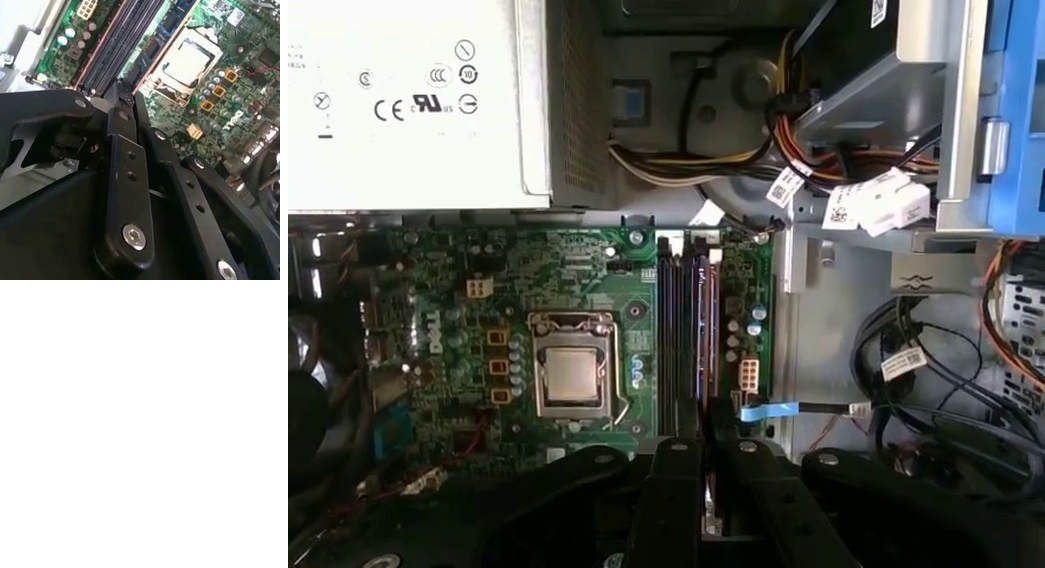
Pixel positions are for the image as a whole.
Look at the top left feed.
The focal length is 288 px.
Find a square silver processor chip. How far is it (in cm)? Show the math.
Pixel: (190, 62)
Edge pixels: (173, 78), (198, 49)
Span in pixels = √((198 − 173)² + (78 − 49)²) = 38 px
Physical span ≈ 3.5 cm
Distance from the camera = focal length × physical span / span in pixels = 288 × 3.5 / 38 = 26.5 cm
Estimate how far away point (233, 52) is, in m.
0.271
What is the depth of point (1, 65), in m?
0.261
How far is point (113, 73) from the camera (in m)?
0.267
